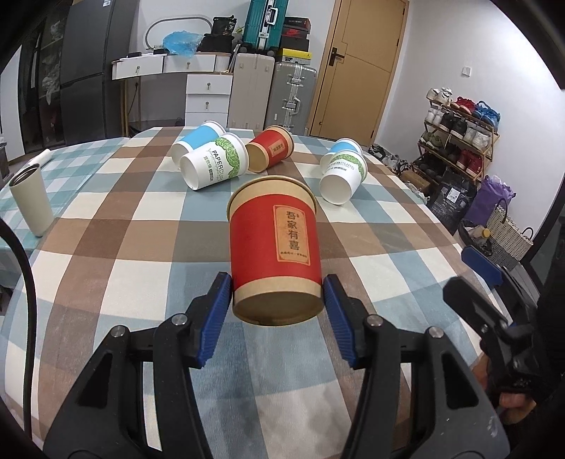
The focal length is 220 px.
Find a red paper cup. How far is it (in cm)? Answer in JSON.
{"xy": [274, 243], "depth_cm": 11.9}
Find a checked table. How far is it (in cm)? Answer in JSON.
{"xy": [106, 247], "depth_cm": 18.6}
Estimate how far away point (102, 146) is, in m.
0.574
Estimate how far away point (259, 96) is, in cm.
148.0
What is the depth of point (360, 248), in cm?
26.2
